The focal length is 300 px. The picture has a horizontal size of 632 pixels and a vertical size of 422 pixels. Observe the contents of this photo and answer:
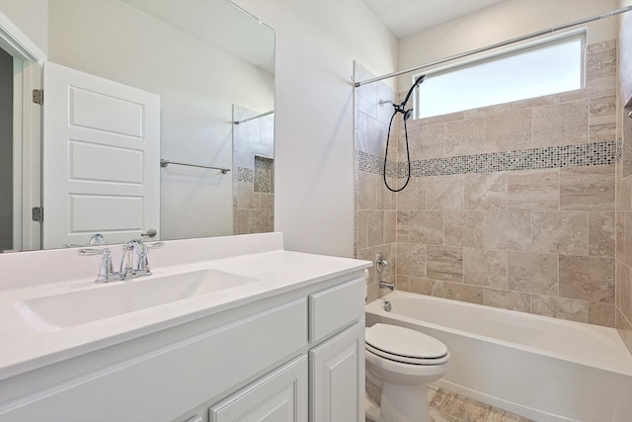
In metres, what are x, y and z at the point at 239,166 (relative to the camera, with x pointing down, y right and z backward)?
(-0.21, -0.37, -1.46)

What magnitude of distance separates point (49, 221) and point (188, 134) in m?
0.57

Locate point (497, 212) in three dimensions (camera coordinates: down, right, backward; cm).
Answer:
(1, 136, -227)

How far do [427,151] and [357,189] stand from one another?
801 millimetres

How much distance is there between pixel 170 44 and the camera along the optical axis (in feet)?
4.00

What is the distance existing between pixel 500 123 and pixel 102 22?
243 centimetres

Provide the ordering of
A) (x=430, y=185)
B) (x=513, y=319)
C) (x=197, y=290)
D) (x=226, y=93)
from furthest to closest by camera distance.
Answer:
(x=430, y=185)
(x=513, y=319)
(x=226, y=93)
(x=197, y=290)

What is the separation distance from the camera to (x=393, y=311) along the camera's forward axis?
242 centimetres

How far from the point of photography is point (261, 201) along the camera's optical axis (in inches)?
60.1

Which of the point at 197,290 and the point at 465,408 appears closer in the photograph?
the point at 197,290

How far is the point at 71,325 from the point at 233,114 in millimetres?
1042

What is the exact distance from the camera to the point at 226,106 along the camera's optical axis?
4.66 ft

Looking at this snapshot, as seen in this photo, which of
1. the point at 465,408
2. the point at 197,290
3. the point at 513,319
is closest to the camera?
the point at 197,290

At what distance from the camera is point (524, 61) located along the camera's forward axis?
227 cm

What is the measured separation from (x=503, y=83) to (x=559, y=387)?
2.05 metres

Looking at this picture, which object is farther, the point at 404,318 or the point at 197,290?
the point at 404,318

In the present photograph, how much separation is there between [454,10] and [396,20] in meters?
0.44

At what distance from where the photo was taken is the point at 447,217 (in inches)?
97.4

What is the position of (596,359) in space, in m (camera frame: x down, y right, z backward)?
(0.77, 1.46, -1.57)

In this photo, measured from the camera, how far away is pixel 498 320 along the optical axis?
2170 mm

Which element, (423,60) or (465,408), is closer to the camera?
(465,408)

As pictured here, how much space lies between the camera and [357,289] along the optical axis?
3.83ft

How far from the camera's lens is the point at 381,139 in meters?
2.54
